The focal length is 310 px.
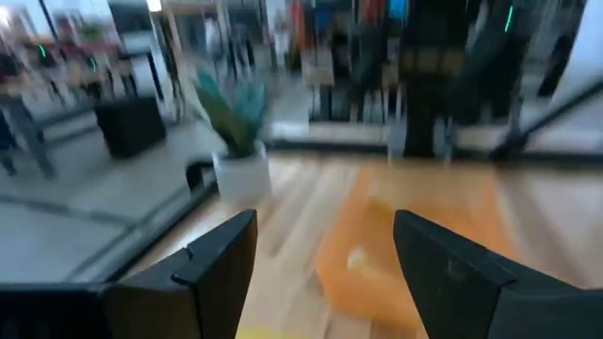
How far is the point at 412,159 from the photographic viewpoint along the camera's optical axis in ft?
2.082

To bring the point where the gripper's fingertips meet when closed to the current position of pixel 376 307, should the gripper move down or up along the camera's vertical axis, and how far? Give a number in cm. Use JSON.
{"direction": "down", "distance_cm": 11.9}

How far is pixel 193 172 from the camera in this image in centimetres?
65.2

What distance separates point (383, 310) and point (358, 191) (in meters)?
0.216

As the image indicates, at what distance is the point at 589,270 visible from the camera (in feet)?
1.181

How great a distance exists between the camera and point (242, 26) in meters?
4.976

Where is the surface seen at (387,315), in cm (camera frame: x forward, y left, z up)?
(30.9, -8.6, -14.7)

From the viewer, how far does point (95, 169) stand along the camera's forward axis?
3170 millimetres

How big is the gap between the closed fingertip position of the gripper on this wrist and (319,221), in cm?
39.1

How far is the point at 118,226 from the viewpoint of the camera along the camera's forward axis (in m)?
2.177

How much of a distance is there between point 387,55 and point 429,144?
0.422 metres

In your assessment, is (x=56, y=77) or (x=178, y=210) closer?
(x=178, y=210)

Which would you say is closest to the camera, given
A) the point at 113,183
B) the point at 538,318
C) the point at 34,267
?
the point at 538,318

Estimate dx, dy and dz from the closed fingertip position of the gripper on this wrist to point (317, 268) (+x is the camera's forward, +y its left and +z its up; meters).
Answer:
(0.209, -0.004, -0.083)

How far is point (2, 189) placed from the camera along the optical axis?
2.905 metres

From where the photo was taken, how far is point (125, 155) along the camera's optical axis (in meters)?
3.280

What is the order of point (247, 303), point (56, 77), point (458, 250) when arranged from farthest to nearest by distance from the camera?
point (56, 77), point (247, 303), point (458, 250)

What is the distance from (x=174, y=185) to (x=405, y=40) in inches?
105.85

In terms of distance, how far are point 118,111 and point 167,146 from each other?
0.665 m

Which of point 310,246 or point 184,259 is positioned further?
point 310,246

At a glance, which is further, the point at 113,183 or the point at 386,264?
the point at 113,183

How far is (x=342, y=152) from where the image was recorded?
72.3 centimetres

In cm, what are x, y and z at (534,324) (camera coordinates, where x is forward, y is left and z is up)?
(5.0, -3.8, -2.5)

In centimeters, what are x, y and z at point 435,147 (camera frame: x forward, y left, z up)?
(65.1, -28.3, 5.2)

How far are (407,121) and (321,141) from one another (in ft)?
0.712

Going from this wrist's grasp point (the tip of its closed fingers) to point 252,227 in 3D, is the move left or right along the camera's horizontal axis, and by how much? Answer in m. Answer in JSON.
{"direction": "left", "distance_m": 0.026}

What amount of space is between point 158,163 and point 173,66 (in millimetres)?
2204
